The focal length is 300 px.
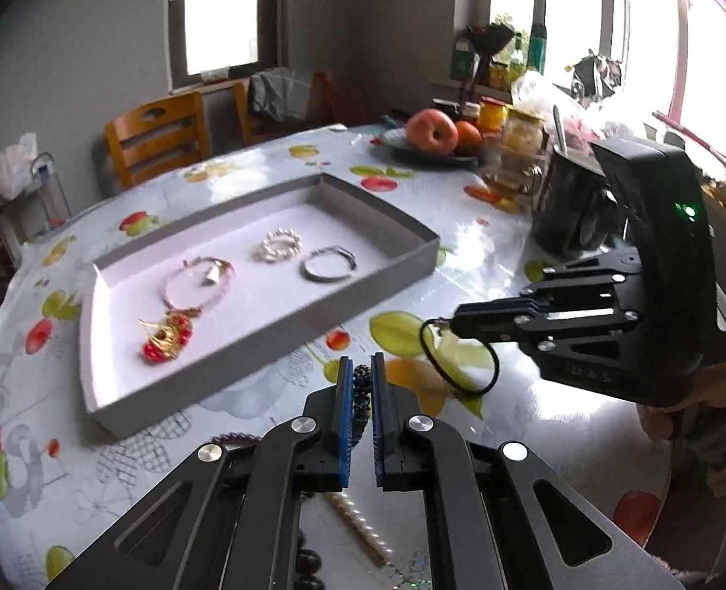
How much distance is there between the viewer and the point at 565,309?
161mm

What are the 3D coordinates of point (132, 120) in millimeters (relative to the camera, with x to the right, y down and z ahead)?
(-861, -648, 747)

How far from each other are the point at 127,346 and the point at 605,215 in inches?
17.95

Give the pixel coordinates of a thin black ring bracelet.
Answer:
[457,358]

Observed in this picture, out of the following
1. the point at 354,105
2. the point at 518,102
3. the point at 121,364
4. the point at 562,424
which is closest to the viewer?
the point at 562,424

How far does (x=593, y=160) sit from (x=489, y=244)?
0.174 metres

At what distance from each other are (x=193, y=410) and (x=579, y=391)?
270mm

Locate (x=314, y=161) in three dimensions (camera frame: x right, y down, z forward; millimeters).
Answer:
(-83, -229, 484)

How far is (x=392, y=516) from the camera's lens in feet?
0.416

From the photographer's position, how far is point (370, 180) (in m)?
0.424

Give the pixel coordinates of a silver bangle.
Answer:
[329,266]

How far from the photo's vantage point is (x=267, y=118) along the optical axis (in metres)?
1.017

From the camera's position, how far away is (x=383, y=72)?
109.1 cm

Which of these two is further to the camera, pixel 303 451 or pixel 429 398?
pixel 429 398

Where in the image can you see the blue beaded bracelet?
(362, 390)

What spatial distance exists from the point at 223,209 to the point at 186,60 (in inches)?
47.57

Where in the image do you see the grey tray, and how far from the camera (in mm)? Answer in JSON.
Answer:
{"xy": [373, 288], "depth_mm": 221}

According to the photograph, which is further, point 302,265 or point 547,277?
point 302,265

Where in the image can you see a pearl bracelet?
(279, 246)

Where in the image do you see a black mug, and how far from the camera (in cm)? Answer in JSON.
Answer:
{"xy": [569, 207], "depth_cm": 26.1}

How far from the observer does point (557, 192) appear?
0.265 metres

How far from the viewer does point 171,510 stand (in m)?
0.044

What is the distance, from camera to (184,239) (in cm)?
27.9
